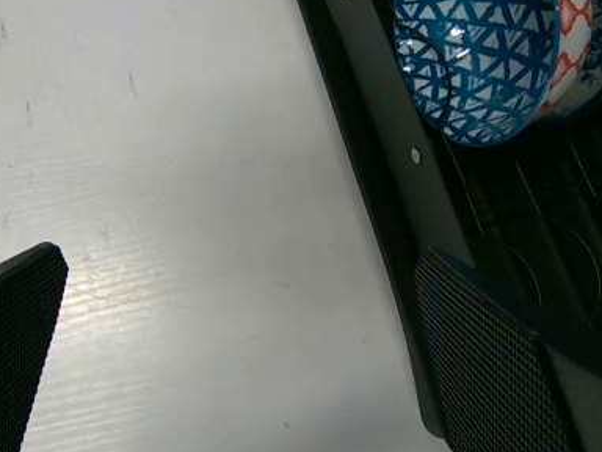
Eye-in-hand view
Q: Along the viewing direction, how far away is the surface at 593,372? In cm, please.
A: About 7.8 cm from the camera.
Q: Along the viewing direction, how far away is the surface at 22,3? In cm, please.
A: About 36.8 cm from the camera.
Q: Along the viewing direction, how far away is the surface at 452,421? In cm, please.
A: About 12.8 cm from the camera.
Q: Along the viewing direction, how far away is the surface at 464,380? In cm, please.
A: About 11.9 cm from the camera.
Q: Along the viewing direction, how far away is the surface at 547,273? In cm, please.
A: About 36.1 cm from the camera.
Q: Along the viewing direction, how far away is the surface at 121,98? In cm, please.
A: About 36.8 cm from the camera.
